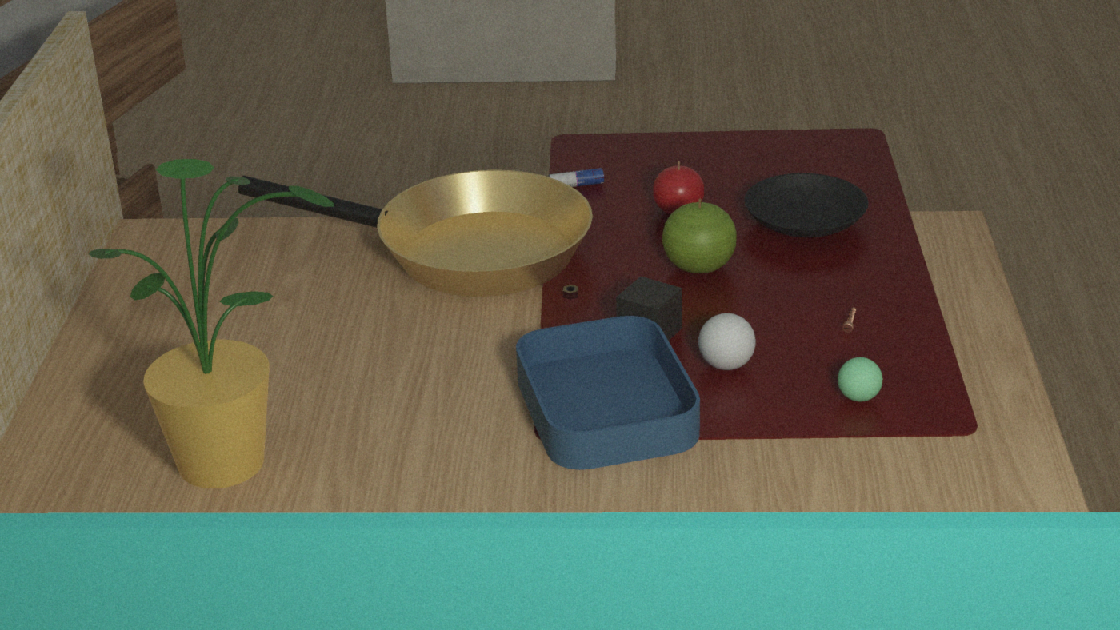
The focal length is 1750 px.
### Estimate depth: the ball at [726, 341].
Approximately 1.72 m

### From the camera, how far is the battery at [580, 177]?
Approximately 2.10 m

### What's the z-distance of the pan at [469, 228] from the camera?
Approximately 2.02 m

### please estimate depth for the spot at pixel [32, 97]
Approximately 1.78 m

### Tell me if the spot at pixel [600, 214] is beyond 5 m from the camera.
Nope

